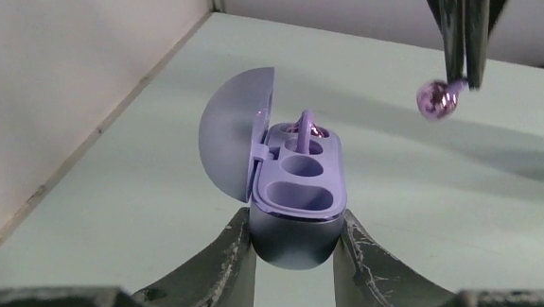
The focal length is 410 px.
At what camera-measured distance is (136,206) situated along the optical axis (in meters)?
0.56

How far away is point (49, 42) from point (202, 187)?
0.28 metres

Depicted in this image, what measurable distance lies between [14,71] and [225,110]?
20.55 inches

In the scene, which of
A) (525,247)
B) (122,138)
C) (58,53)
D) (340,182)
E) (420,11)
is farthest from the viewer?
(420,11)

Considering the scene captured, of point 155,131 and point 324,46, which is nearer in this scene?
point 155,131

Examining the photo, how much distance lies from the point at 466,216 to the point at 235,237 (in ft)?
1.62

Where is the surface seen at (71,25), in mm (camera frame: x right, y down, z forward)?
(-279, -178, 595)

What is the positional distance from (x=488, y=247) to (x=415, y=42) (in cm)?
50.3

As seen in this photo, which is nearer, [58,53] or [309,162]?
[309,162]

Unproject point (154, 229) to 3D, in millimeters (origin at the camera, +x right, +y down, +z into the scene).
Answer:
(-150, 98, 536)

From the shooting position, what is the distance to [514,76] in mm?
712

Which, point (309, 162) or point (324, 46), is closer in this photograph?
point (309, 162)

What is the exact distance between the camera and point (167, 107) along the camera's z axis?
2.301 feet

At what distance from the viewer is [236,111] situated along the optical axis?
0.386ft

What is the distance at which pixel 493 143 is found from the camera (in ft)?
1.98

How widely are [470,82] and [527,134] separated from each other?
0.55 meters

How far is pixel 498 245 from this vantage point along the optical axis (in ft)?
1.59

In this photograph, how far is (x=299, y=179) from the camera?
0.12m

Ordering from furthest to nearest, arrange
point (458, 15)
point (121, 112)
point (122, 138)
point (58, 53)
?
point (121, 112), point (122, 138), point (58, 53), point (458, 15)

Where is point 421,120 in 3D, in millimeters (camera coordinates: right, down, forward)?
(243, -54, 645)

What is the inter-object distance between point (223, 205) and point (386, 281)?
0.49 meters

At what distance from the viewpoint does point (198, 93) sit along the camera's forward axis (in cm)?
72.3

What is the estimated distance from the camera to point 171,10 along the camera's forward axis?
0.80m
